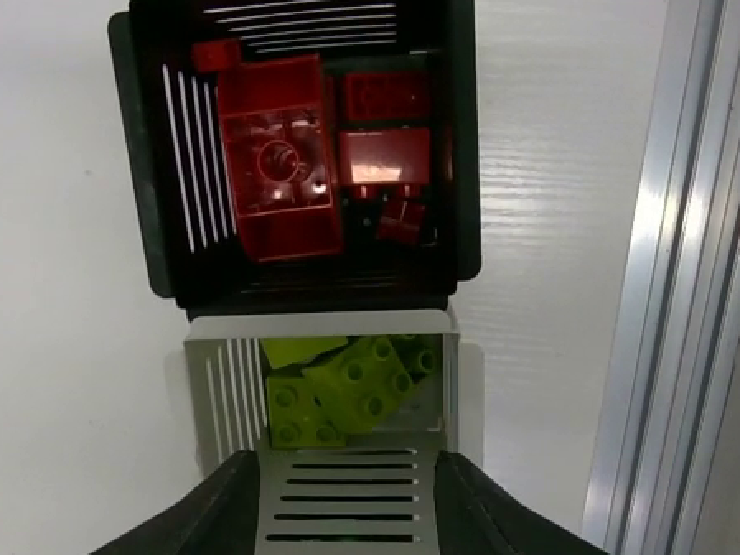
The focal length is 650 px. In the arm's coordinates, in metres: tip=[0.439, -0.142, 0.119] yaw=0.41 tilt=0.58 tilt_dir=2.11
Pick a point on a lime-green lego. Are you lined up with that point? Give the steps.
Lime-green lego: pixel (363, 384)
Where the gripper would land: (371, 348)
Offset right in the picture ≈ -0.002 m
Offset up in the picture ≈ -0.013 m
Picture right, in the arm's axes = (cos(yaw), sin(yaw)) = (cos(0.41), sin(0.41)) = (0.917, 0.399)
Picture up, in the arm's axes = (-sin(yaw), cos(yaw)) = (-0.399, 0.917)
Move = offset right × picture right + offset up × picture up = -0.002 × (0.917, 0.399) + (-0.013) × (-0.399, 0.917) = (0.003, -0.013) m
Target = tip + move = (0.439, -0.142) + (0.003, -0.013) = (0.442, -0.155) m
Length of the move = √(0.003² + (-0.013)²) = 0.013 m
Lined up (within 0.02 m)? 0.013 < 0.02, so yes
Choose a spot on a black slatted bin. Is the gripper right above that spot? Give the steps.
Black slatted bin: pixel (366, 18)
Where the gripper would land: (371, 348)
Offset right in the picture ≈ 0.001 m
Offset up in the picture ≈ 0.107 m
Picture right, in the arm's axes = (cos(yaw), sin(yaw)) = (cos(0.41), sin(0.41)) = (0.917, 0.399)
Picture up, in the arm's axes = (-sin(yaw), cos(yaw)) = (-0.399, 0.917)
Move = offset right × picture right + offset up × picture up = 0.001 × (0.917, 0.399) + 0.107 × (-0.399, 0.917) = (-0.042, 0.099) m
Target = tip + move = (0.439, -0.142) + (-0.042, 0.099) = (0.397, -0.043) m
Length of the move = √((-0.042)² + 0.099²) = 0.108 m
Lined up (within 0.02 m)? 0.108 ≥ 0.02, so no
